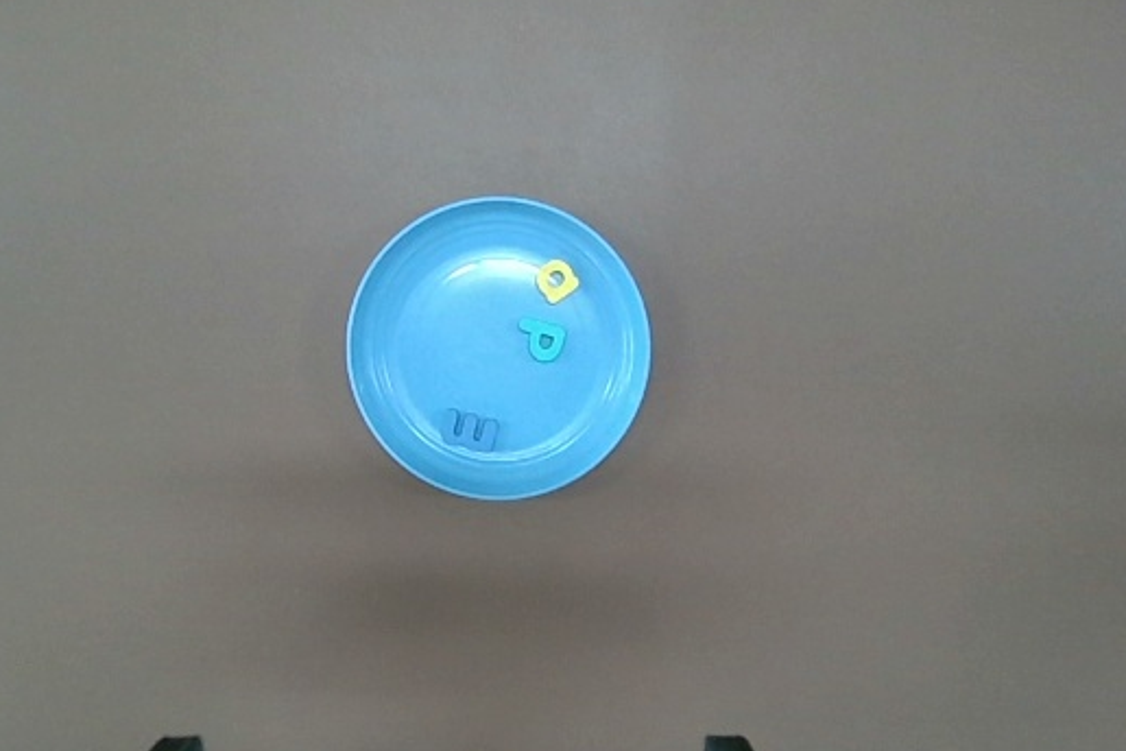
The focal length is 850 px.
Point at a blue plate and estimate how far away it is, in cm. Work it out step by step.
Position in the image: (417, 339)
Endpoints: (345, 349), (651, 349)
Span in the image = 651 - 345 = 306 px
True span ≈ 19.8 cm
Depth = focal length · true span / span in the image = 850 · 19.8 / 306 = 55.0 cm
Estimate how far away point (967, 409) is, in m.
0.583
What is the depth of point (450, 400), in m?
0.572
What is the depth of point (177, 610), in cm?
60.9
